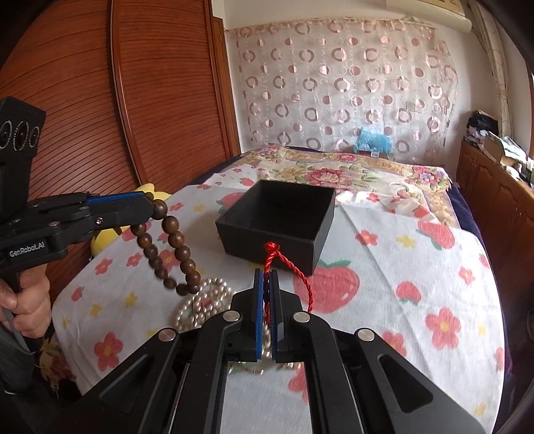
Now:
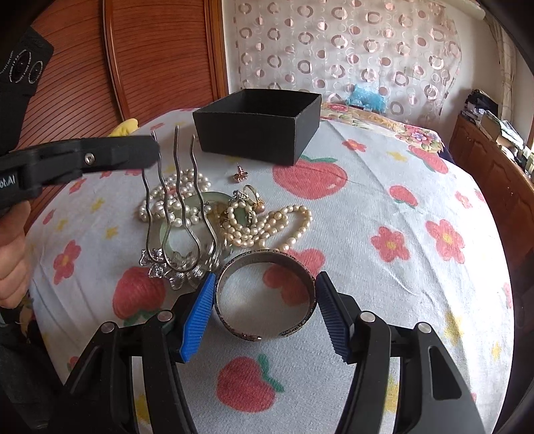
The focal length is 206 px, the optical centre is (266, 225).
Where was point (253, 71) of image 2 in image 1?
[262, 122]
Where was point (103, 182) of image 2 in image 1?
[132, 272]
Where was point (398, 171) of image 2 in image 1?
[406, 263]
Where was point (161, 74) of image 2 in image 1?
[174, 132]
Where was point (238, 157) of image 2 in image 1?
[260, 265]
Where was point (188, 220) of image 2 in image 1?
hidden
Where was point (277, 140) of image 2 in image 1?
[297, 257]
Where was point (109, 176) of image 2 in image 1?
[136, 265]
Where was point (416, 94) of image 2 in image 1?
[420, 129]
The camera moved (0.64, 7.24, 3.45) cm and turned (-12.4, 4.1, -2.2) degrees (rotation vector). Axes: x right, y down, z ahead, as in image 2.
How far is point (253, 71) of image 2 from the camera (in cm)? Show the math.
Match in image 1: (262, 122)
Lens distortion: too large to triangulate
Estimated depth ≈ 175.4 cm
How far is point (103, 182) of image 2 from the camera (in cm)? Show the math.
Match in image 1: (132, 272)
Lens distortion: too large to triangulate
Estimated depth ≈ 23.1 cm
